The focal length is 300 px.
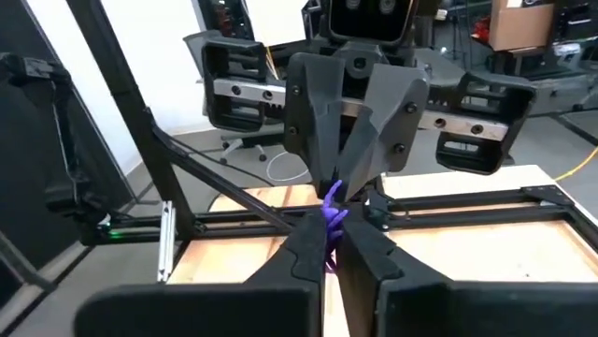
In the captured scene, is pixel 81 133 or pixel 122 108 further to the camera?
pixel 81 133

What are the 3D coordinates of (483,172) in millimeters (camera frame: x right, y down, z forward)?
(109, 3, 182)

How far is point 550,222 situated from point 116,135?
284.3 centimetres

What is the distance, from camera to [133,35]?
258.4cm

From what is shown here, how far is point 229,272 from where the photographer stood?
55.3 cm

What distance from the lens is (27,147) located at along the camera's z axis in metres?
1.81

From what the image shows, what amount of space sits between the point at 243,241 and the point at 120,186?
227.9 centimetres

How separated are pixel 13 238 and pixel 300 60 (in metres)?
2.38

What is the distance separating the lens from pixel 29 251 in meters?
1.82

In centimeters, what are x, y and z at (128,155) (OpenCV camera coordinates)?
(-157.6, -10.9, 267.2)

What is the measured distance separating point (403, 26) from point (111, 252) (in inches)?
93.74

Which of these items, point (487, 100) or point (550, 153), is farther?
point (550, 153)

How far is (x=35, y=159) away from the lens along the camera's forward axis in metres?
1.85

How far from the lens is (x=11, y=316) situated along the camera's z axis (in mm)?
1662

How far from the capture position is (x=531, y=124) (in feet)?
8.31

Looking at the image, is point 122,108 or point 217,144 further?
point 217,144

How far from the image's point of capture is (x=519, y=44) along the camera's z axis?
5.875 ft
